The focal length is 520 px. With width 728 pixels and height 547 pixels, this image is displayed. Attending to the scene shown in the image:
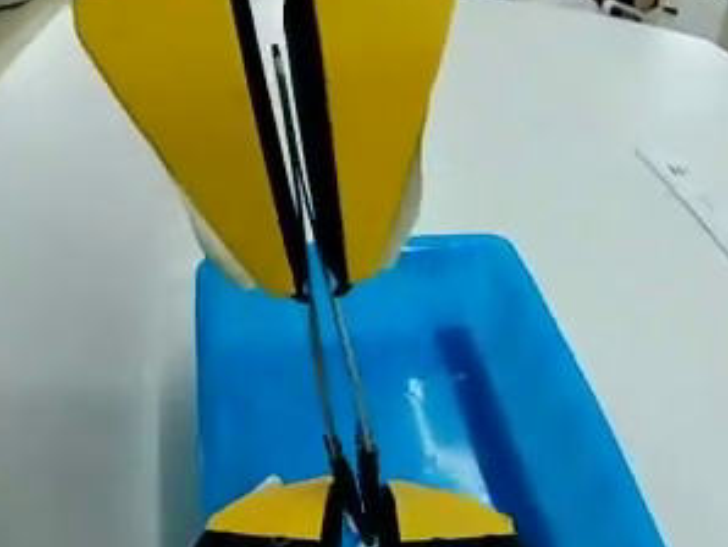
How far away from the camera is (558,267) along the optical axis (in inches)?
10.85

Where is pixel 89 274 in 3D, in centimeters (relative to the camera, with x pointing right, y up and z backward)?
(-13.9, -0.2, -23.6)

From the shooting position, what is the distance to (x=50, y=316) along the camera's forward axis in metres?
0.215

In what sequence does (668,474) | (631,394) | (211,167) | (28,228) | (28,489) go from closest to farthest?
(211,167), (28,489), (668,474), (631,394), (28,228)

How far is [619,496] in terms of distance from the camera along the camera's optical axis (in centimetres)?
13.1

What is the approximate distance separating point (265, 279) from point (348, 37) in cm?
3.4

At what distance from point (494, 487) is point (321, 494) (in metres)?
0.105

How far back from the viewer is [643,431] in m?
0.203

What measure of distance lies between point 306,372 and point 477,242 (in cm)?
8.7

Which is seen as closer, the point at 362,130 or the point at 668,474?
the point at 362,130

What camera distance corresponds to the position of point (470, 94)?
0.422 metres

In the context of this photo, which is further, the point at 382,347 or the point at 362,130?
the point at 382,347

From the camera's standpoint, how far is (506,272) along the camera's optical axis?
7.74 inches

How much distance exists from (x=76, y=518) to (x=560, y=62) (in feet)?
1.935

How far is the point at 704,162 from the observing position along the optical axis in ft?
1.300

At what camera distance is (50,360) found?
0.650ft

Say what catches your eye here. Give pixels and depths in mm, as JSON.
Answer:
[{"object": "container", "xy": [519, 384], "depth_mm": 189}]

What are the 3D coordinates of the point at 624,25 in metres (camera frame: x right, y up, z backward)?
(0.442, 0.416, -0.723)
